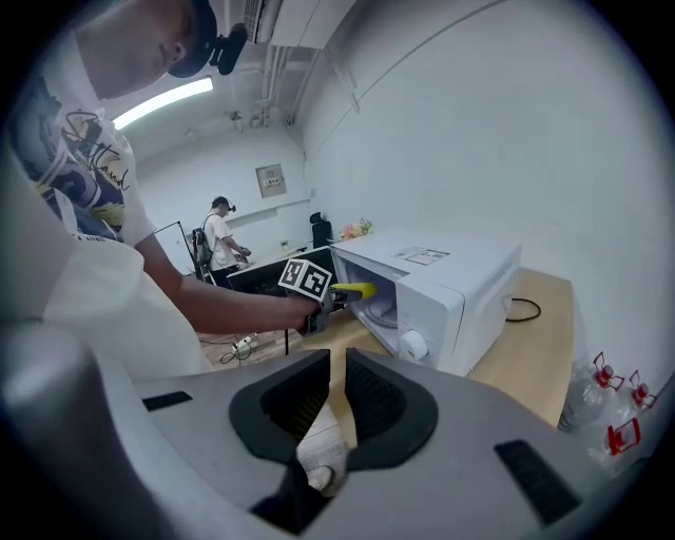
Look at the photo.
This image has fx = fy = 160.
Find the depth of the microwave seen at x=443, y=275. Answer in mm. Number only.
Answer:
180
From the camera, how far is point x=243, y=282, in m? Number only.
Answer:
0.470
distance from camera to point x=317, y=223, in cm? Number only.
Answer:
272.5
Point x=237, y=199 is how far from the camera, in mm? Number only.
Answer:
2332
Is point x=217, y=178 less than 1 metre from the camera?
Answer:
No.
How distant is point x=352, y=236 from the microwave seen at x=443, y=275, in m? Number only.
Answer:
0.479
